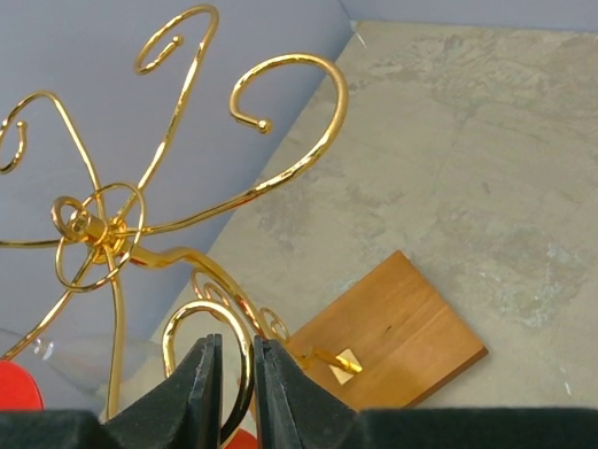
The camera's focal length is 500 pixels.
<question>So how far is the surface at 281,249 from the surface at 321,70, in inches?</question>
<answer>11 inches</answer>
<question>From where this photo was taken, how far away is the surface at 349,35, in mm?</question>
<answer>721 millimeters</answer>
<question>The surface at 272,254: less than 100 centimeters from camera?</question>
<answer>yes</answer>
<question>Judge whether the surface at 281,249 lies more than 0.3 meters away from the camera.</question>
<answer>yes</answer>
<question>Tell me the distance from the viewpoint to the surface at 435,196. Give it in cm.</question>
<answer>51 centimeters</answer>
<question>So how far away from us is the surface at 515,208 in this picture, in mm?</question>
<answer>464 millimeters</answer>
